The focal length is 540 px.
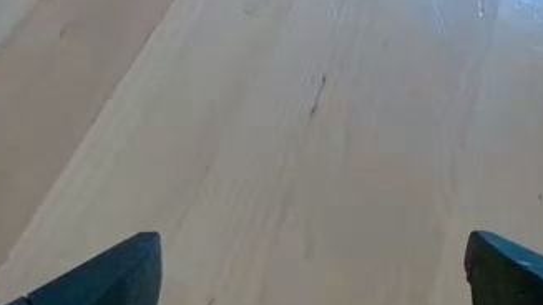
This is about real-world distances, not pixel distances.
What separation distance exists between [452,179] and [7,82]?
0.181m

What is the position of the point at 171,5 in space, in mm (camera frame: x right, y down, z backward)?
(-43, -64, -233)

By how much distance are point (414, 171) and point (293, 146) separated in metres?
0.052

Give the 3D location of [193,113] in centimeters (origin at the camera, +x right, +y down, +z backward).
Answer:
(-3.1, -1.5, -21.1)

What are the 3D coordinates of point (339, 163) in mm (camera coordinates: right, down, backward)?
(27, 4, -216)

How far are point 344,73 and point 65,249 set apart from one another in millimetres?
136

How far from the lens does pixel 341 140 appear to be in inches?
8.72

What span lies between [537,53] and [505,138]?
0.192ft

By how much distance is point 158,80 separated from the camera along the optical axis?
0.702 ft

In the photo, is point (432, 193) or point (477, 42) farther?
point (477, 42)

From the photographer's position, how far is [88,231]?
180 mm

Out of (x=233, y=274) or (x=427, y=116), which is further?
(x=427, y=116)

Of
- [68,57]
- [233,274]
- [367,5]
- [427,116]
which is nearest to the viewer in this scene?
[233,274]

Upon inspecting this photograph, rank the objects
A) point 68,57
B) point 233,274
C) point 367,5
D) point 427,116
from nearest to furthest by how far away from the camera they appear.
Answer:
point 233,274, point 68,57, point 427,116, point 367,5

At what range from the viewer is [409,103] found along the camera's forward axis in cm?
23.9

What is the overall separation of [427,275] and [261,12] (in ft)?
0.436

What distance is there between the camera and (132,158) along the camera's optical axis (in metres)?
0.196

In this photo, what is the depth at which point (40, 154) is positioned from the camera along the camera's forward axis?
7.40 inches

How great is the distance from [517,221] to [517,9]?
0.121 m

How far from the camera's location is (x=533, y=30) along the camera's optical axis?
0.915 feet

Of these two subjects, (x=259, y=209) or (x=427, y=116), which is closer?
(x=259, y=209)

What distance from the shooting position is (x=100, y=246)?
0.178 meters

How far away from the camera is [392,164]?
222 millimetres
